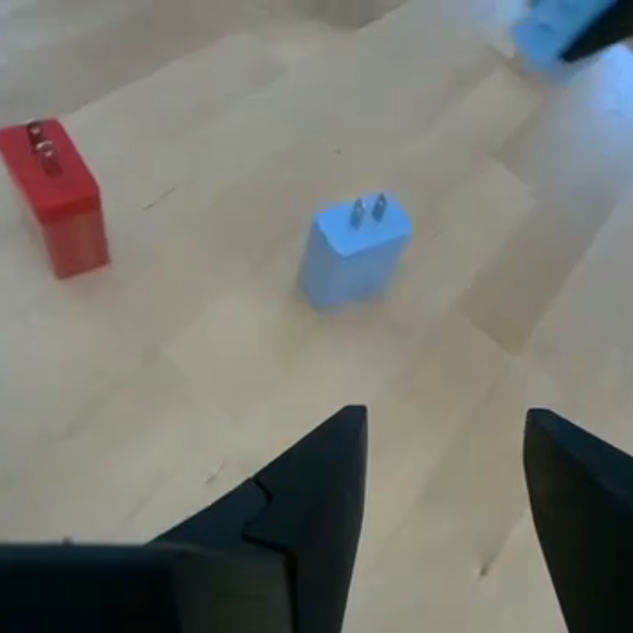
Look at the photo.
**Question:** If we cropped this photo down to only its left half, would the red plug block near column 53, row 179 still be in it?
Options: yes | no
**Answer:** yes

**Question:** If I want a cropped picture showing the light-blue plug block near column 361, row 231 without the red plug block near column 53, row 179, should I cut from the left or right side?
Options: right | left
**Answer:** left

